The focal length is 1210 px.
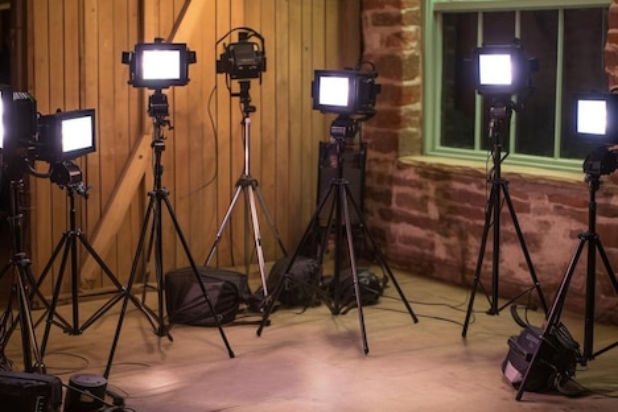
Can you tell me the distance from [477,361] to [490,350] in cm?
23

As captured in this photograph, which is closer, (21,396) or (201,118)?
(21,396)

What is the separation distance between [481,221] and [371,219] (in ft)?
3.60

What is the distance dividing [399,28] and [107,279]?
2470 millimetres

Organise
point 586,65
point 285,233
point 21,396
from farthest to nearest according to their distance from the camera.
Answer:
point 285,233, point 586,65, point 21,396

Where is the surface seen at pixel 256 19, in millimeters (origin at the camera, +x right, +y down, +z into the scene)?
(-339, -1213, 7850)

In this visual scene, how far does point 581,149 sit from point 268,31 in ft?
7.29

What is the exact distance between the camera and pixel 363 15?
26.8 ft

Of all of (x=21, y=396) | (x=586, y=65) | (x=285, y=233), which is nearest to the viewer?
(x=21, y=396)

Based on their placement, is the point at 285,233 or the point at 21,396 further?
the point at 285,233

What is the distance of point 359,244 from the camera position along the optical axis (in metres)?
7.94

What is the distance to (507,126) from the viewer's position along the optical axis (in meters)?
7.31

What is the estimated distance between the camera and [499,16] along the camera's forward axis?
24.2ft

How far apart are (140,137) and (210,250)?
0.86 m

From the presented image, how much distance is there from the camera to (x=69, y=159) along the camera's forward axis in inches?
210

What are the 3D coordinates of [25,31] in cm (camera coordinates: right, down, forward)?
(-161, -99, 685)

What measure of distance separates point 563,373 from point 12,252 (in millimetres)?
2454

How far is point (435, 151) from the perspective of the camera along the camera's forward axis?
7.98m

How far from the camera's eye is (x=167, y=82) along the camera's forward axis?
6257 mm

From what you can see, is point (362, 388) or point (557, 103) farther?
point (557, 103)

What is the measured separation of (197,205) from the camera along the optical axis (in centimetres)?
771

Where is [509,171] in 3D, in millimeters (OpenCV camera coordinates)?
(1168, -204, 7070)

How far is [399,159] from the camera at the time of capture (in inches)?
313
